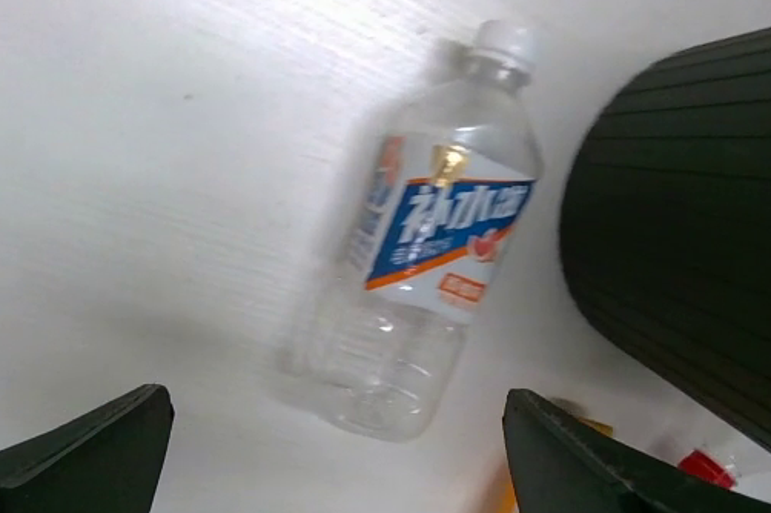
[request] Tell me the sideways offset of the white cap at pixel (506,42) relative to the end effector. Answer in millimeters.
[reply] I'd say 69 mm right.
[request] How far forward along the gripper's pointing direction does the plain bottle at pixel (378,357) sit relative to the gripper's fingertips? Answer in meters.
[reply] About 0.125 m along the axis.
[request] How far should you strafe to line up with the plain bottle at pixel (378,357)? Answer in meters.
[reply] 0.017 m right.
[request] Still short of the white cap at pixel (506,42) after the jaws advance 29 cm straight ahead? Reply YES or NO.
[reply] NO
